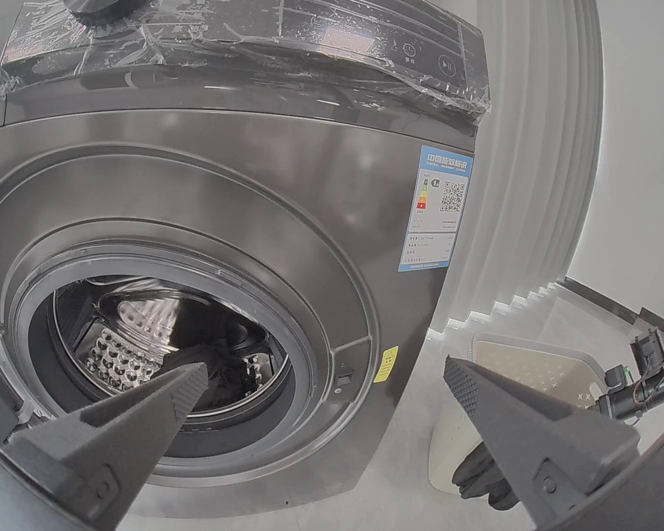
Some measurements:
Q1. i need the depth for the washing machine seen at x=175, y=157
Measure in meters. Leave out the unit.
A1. 0.129

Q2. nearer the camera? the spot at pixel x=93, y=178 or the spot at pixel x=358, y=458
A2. spot at pixel x=93, y=178

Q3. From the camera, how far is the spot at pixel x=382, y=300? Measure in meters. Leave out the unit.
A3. 0.235

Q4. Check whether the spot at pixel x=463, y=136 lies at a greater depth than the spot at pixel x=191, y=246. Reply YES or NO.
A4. YES.

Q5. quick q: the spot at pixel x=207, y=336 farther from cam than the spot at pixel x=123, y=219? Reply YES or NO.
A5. YES.

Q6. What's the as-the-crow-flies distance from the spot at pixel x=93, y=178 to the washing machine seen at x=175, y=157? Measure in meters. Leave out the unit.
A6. 0.061

